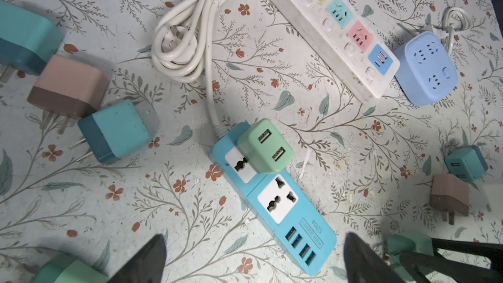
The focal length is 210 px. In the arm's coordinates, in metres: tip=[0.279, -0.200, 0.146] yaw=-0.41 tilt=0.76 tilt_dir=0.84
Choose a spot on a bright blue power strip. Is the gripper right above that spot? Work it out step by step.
Bright blue power strip: at (319, 245)
Spot straight below the gripper: (214, 211)
Gap right in the picture ≈ 0.105 m
Gap up in the picture ≈ -0.033 m
Picture right, in the arm's axes = (cos(yaw), sin(yaw)) = (cos(-0.41), sin(-0.41)) = (0.917, -0.399)
Picture up, in the arm's axes = (-sin(yaw), cos(yaw)) = (0.399, 0.917)
Move = gap right · picture right + gap up · picture up = 0.105 · (0.917, -0.399) + (-0.033) · (0.399, 0.917) = (0.083, -0.072) m
Target = tip + move = (0.279, -0.200) + (0.083, -0.072) = (0.362, -0.272) m
Distance to move = √(0.083² + (-0.072)²) = 0.110 m
Lined up (within 0.02 m)? 0.110 ≥ 0.02, so no
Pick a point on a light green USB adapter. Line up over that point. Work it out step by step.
Light green USB adapter: at (263, 147)
Spot straight below the gripper: (214, 211)
Gap right in the picture ≈ 0.027 m
Gap up in the picture ≈ 0.052 m
Picture right, in the arm's axes = (cos(yaw), sin(yaw)) = (cos(-0.41), sin(-0.41)) = (0.917, -0.399)
Picture up, in the arm's axes = (-sin(yaw), cos(yaw)) = (0.399, 0.917)
Move = gap right · picture right + gap up · picture up = 0.027 · (0.917, -0.399) + 0.052 · (0.399, 0.917) = (0.046, 0.037) m
Target = tip + move = (0.279, -0.200) + (0.046, 0.037) = (0.325, -0.163) m
Distance to move = √(0.046² + 0.037²) = 0.059 m
Lined up to begin with (within 0.02 m)? 0.059 ≥ 0.02, so no
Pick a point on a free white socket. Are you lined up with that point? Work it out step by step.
Free white socket: at (277, 197)
Spot straight below the gripper: (214, 211)
Gap right in the picture ≈ 0.060 m
Gap up in the picture ≈ 0.012 m
Picture right, in the arm's axes = (cos(yaw), sin(yaw)) = (cos(-0.41), sin(-0.41)) = (0.917, -0.399)
Picture up, in the arm's axes = (-sin(yaw), cos(yaw)) = (0.399, 0.917)
Move = gap right · picture right + gap up · picture up = 0.060 · (0.917, -0.399) + 0.012 · (0.399, 0.917) = (0.060, -0.013) m
Target = tip + move = (0.279, -0.200) + (0.060, -0.013) = (0.339, -0.213) m
Distance to move = √(0.060² + (-0.013)²) = 0.061 m
Lined up (within 0.02 m)? 0.061 ≥ 0.02, so no
